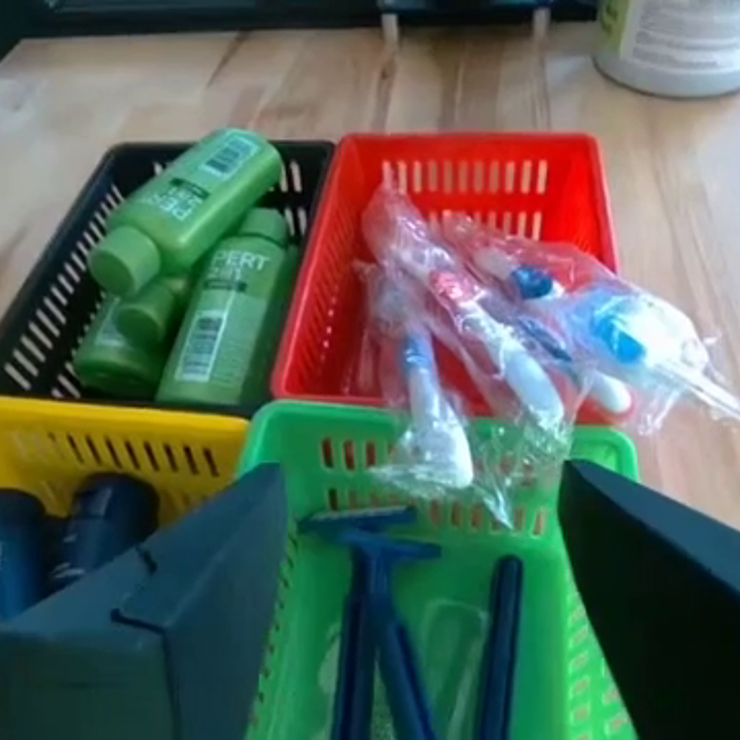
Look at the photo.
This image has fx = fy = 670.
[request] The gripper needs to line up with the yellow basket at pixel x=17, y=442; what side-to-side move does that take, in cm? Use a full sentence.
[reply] The TCP must translate sideways to align with the yellow basket at pixel x=17, y=442, by 13.1 cm left.
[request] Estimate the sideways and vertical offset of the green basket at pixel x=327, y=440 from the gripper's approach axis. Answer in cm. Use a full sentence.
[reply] In the end effector's frame, pointing the fingers straight at the green basket at pixel x=327, y=440 calls for a shift of 2.4 cm left and 3.8 cm down.
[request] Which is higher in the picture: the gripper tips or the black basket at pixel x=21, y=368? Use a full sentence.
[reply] The black basket at pixel x=21, y=368 is higher in the picture.
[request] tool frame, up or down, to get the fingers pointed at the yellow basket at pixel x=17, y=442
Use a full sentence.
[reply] For pointing at the yellow basket at pixel x=17, y=442, the required vertical shift in the tool frame is down.
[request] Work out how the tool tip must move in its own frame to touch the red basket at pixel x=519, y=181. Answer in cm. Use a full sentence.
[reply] The fingertips will meet the red basket at pixel x=519, y=181 after a gripper-frame move of 5.5 cm right, 3.0 cm up and 21.3 cm forward.
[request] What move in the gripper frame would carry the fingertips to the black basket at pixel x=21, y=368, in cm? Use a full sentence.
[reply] In the end effector's own frame, reaching the black basket at pixel x=21, y=368 takes a move of 14.1 cm left, 3.0 cm down and 13.5 cm forward.
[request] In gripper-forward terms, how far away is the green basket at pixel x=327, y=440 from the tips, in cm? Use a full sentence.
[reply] To be level with the green basket at pixel x=327, y=440, the gripper must still advance 9.2 cm.
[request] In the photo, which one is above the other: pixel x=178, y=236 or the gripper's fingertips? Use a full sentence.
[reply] In the photo, pixel x=178, y=236 is above the gripper's fingertips.
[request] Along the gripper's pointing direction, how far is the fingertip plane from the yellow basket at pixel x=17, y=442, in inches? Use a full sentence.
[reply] The forward distance from the fingertips along the tool axis to the yellow basket at pixel x=17, y=442 is 4.1 in.
